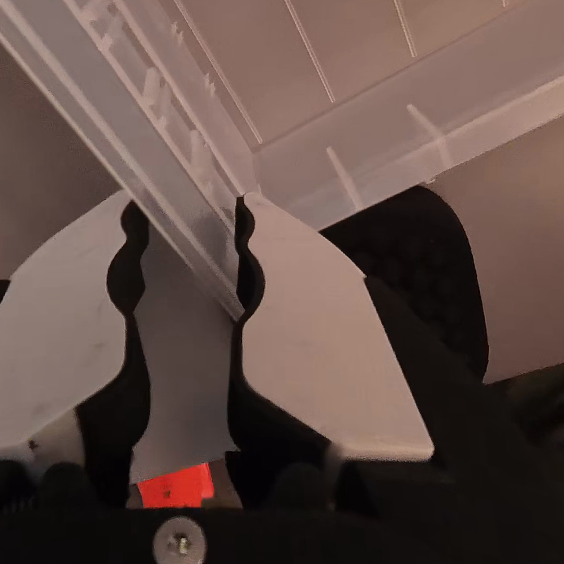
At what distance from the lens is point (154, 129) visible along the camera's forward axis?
113 millimetres

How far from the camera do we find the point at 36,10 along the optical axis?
7.7cm

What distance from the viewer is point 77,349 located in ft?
0.24

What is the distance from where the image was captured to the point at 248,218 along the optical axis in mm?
114

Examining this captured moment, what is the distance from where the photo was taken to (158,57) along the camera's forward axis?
132 mm

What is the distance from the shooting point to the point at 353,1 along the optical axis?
166 mm

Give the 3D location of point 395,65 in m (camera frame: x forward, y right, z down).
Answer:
(0.187, 0.044, -0.089)

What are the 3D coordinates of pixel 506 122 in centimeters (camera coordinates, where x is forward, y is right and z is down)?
(16.0, 7.0, -5.4)

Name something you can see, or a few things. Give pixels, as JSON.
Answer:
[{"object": "clear plastic bin", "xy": [62, 62]}]

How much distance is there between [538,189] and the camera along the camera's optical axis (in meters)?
0.24

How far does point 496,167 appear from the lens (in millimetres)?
231

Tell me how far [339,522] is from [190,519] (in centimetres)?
1.7
